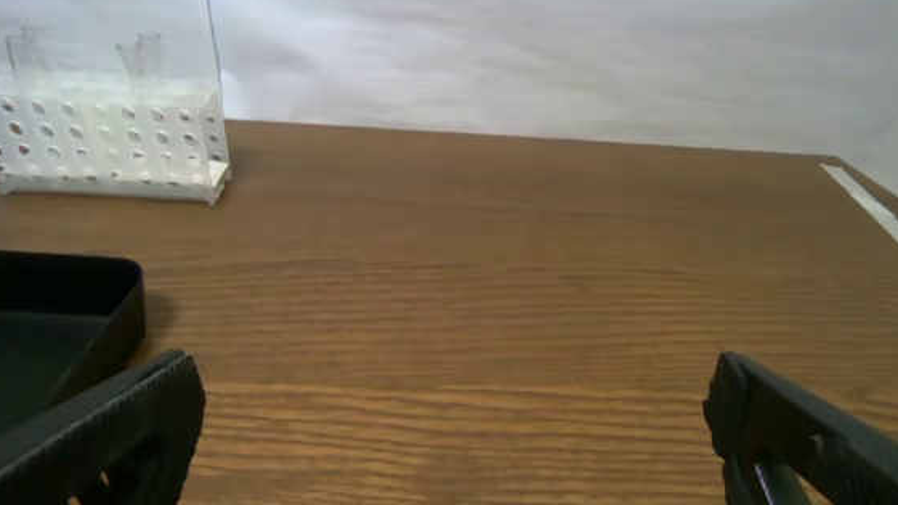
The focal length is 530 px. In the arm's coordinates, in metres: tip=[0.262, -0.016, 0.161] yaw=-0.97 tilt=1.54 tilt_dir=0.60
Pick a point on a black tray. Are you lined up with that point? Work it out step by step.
Black tray: at (44, 311)
Spot straight below the gripper: below the picture
Gap right in the picture ≈ -0.255 m
Gap up in the picture ≈ 0.185 m
Picture right, in the arm's axes = (cos(yaw), sin(yaw)) = (cos(-0.97), sin(-0.97)) = (0.565, -0.825)
Picture up, in the arm's axes = (-sin(yaw), cos(yaw)) = (0.825, 0.565)
Move = gap right × picture right + gap up × picture up = -0.255 × (0.565, -0.825) + 0.185 × (0.825, 0.565) = (0.009, 0.315) m
Goal = tip + move = (0.262, -0.016) + (0.009, 0.315) = (0.271, 0.299) m
Distance to move = √(0.009² + 0.315²) = 0.315 m
Lined up (within 0.02 m)? 0.315 ≥ 0.02, so no
